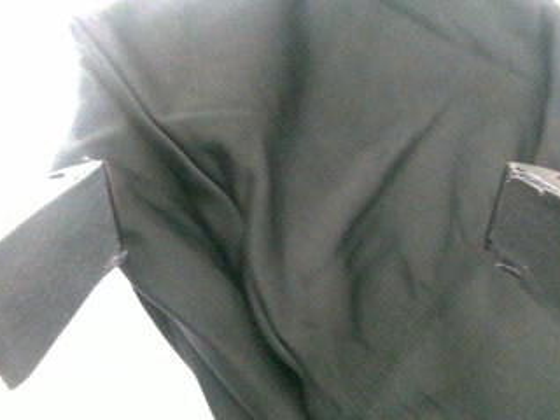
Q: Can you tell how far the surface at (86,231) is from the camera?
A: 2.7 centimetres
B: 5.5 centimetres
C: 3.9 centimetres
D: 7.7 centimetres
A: D
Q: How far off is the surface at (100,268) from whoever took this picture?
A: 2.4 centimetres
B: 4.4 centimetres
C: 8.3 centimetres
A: C
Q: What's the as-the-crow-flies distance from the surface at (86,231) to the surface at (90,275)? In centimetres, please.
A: 0.9 centimetres
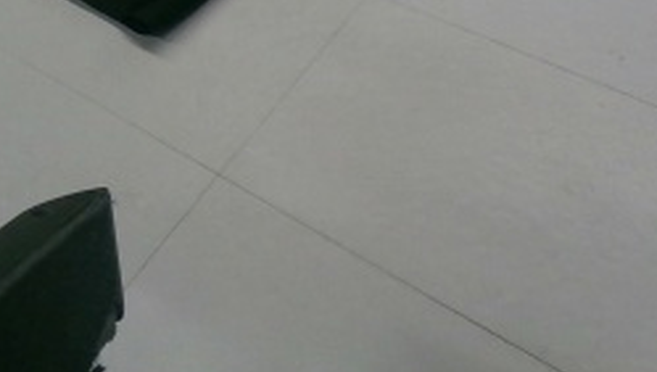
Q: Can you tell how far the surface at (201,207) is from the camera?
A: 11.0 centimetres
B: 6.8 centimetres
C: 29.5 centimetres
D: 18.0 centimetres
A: D
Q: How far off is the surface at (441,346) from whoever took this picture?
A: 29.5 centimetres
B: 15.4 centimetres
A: B
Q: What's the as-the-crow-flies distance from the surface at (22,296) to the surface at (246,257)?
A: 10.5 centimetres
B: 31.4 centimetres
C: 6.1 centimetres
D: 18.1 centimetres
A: A
